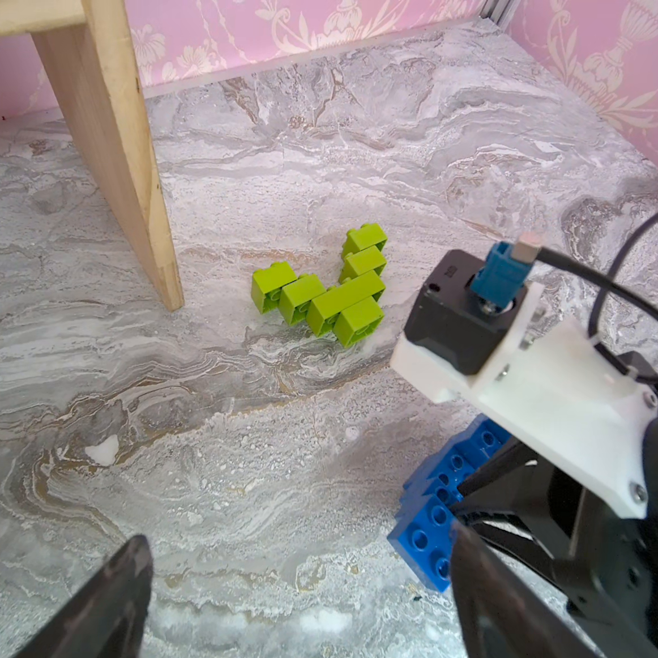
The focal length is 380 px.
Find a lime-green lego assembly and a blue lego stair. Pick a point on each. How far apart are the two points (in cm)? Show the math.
Lime-green lego assembly: at (366, 260), depth ≈ 32.8 cm
Blue lego stair: at (418, 536), depth ≈ 19.9 cm
Gap in the image plane ≈ 15.8 cm
Depth gap = 32.8 - 19.9 = 12.9 cm
Distance = √(gap in the image plane² + depth gap²) = √(15.8² + 12.9²) = 20.4 cm
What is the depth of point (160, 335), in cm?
30.4
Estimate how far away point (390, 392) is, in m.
0.32
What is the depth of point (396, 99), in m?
0.49
